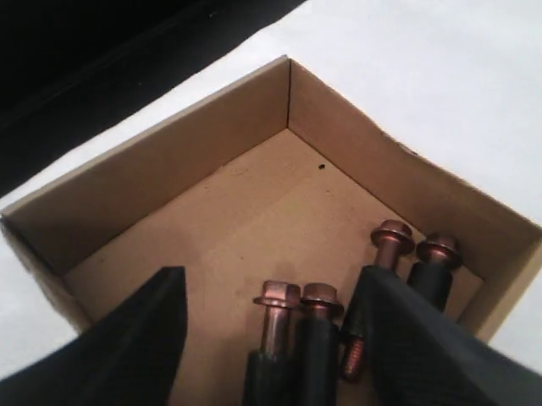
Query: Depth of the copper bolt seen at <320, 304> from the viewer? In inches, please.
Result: Approximately 7.0 in.
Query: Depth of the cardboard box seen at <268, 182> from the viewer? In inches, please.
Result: Approximately 9.2 in.
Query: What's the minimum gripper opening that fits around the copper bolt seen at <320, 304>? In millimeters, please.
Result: Around 17 mm, I'd say.
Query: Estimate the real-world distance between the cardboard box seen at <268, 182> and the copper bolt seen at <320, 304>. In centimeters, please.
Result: Roughly 7.9 cm in a straight line.
